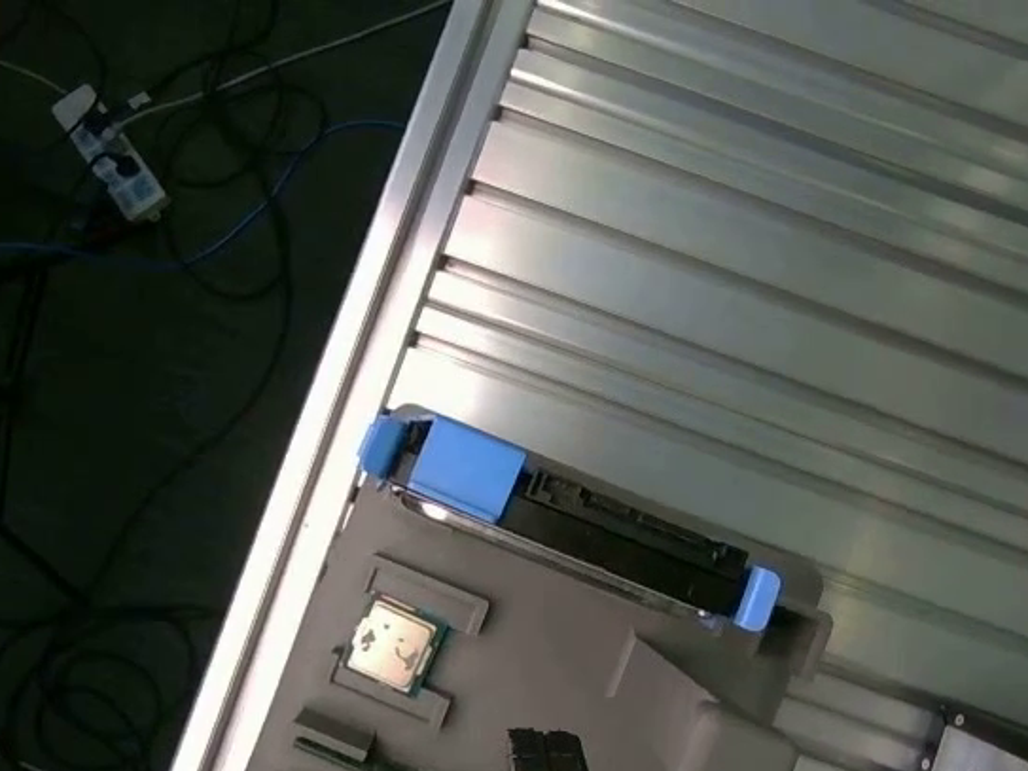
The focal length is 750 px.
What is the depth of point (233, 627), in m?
0.353
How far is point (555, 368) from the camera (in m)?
0.360
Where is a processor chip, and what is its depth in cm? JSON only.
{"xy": [392, 652], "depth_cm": 33.2}
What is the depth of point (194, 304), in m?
1.188
